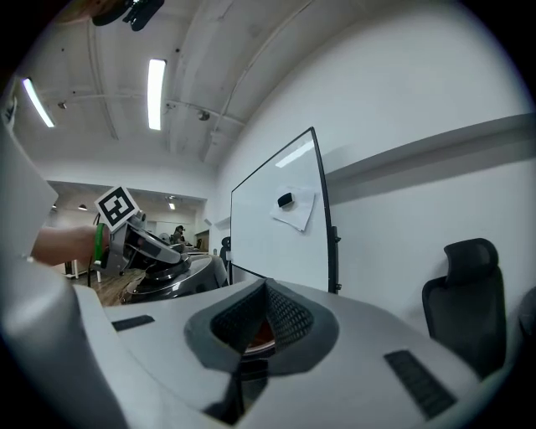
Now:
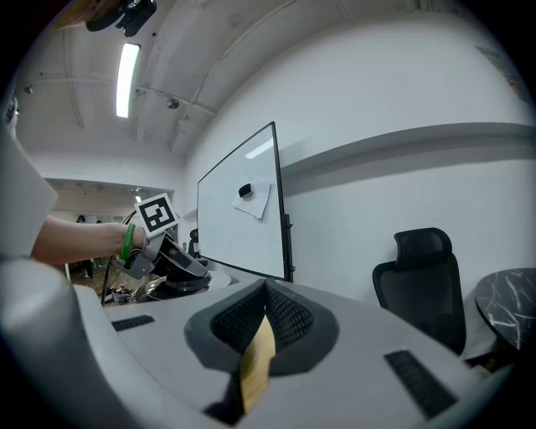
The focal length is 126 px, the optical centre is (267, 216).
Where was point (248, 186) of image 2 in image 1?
[288, 195]
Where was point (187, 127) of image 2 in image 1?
[218, 138]
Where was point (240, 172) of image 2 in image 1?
[279, 180]
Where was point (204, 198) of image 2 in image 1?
[239, 207]
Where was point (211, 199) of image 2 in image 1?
[246, 208]
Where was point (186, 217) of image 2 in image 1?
[218, 224]
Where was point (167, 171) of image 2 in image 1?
[200, 180]
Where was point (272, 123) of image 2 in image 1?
[311, 129]
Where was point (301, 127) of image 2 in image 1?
[340, 132]
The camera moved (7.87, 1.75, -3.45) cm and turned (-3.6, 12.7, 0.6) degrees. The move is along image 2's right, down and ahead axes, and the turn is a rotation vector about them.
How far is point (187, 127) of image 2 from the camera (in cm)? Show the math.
Same point in image 1: (218, 138)
Lens distortion: too large to triangulate
Depth by eye: about 184.7 cm
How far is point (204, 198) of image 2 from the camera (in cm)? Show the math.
Same point in image 1: (239, 207)
Lens distortion: small
Without the rotation = (239, 207) rotated by (3.6, -12.7, -0.6) degrees = (207, 198)
Shift in x = 207 - 204 = 3 px, too small to triangulate
Depth by eye: about 123.8 cm
